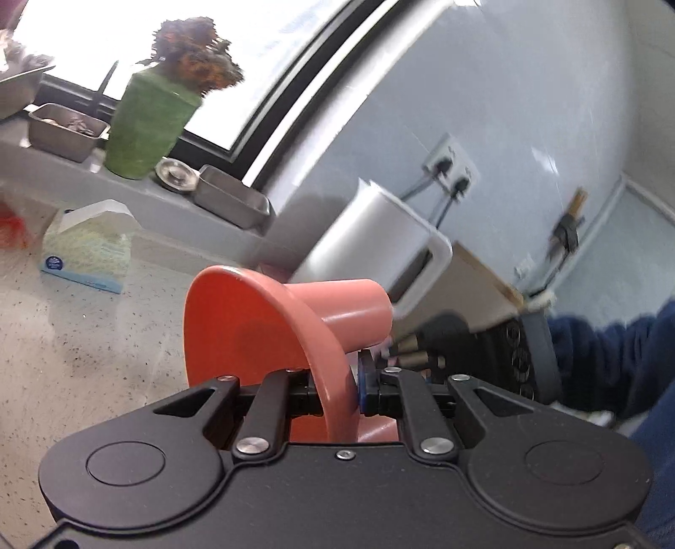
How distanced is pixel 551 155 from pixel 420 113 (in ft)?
1.872

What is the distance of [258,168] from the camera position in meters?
0.590

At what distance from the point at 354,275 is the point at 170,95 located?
376mm

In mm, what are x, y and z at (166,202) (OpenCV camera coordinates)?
(-274, -116, 416)

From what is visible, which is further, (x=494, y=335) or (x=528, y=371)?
(x=494, y=335)

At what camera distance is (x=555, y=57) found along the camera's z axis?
543mm

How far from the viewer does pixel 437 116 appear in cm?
53.4

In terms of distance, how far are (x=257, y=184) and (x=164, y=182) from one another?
20.4 centimetres

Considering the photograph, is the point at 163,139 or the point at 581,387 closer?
the point at 581,387

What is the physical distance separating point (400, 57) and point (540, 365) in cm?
50.1

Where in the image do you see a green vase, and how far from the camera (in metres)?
(147,122), 0.330 metres

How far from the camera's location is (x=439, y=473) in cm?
5.1

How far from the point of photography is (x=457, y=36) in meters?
0.439

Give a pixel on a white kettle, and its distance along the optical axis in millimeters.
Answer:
(371,241), 457 millimeters

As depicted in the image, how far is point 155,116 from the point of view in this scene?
1.087 feet

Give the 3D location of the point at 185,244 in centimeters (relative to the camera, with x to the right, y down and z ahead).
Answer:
(-26.4, -5.6, 47.0)

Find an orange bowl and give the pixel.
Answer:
[253,333]

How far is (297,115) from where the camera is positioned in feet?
1.791

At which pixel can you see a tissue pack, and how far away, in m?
(88, 248), 0.291 m

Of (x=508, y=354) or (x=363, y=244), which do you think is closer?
(x=508, y=354)

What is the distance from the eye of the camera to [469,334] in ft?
0.920
